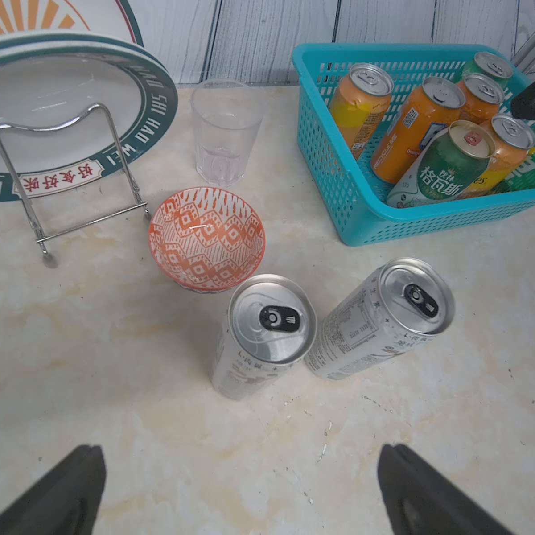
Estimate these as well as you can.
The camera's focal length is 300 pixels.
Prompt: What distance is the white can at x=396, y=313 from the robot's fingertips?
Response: About 14.5 centimetres.

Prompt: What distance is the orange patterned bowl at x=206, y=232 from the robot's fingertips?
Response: About 27.2 centimetres.

